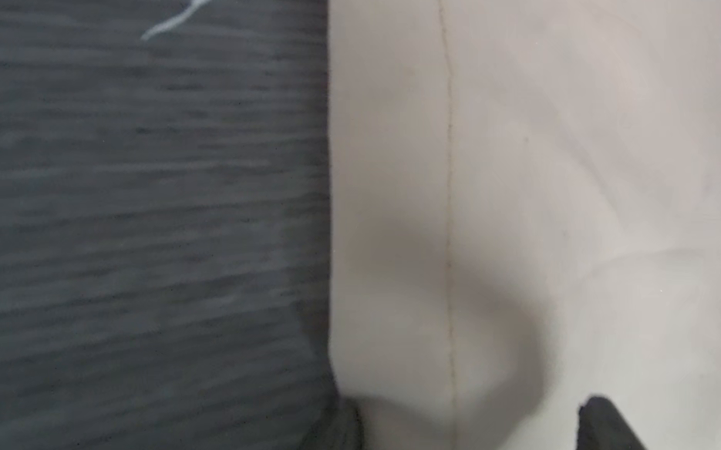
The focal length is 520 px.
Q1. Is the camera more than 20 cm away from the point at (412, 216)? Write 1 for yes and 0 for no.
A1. 0

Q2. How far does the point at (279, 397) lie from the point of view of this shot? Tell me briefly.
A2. Its depth is about 10.2 cm.

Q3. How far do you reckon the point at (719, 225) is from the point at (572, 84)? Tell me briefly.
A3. 5.4 cm

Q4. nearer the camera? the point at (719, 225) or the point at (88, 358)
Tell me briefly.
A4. the point at (88, 358)

